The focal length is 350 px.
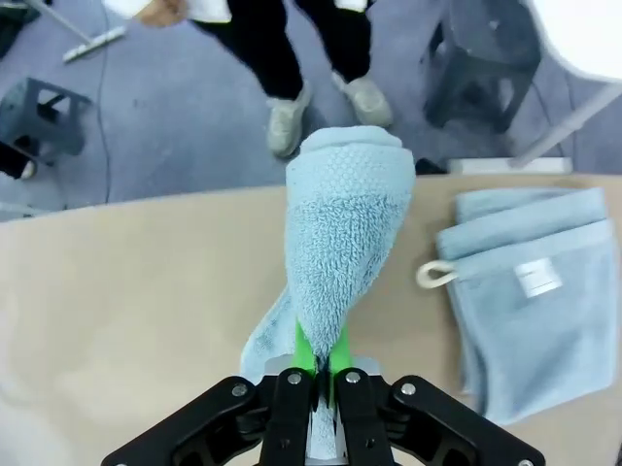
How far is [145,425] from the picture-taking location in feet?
1.107

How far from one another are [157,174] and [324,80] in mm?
780

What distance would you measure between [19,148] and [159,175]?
0.832m

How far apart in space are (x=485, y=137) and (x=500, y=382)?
1122 mm

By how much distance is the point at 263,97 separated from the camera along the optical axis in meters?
1.300

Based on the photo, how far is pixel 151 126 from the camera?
4.565 feet

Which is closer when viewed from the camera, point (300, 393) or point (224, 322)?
point (300, 393)

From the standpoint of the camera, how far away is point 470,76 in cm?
84.9

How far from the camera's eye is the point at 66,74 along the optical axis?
1.556 metres

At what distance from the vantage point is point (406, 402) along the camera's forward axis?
0.293ft

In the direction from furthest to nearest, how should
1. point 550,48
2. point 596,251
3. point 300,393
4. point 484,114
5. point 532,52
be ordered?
point 484,114 → point 532,52 → point 550,48 → point 596,251 → point 300,393

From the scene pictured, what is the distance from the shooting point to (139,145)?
1.394 m

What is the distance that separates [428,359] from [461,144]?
106.1cm

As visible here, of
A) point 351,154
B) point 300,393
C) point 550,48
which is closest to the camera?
point 300,393

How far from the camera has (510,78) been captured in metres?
0.818

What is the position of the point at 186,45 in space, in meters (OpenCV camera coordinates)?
(-0.596, -0.919, 1.399)

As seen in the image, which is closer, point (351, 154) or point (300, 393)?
point (300, 393)

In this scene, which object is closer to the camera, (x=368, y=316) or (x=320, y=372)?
(x=320, y=372)

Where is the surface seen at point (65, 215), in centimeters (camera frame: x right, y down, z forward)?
(-32.1, -3.3, 37.6)

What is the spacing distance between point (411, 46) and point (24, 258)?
1.403 metres

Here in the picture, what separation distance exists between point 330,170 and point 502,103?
1.224 metres

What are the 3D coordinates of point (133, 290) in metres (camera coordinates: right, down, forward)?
(-0.196, 0.055, 0.348)

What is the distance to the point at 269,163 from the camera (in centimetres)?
127.3
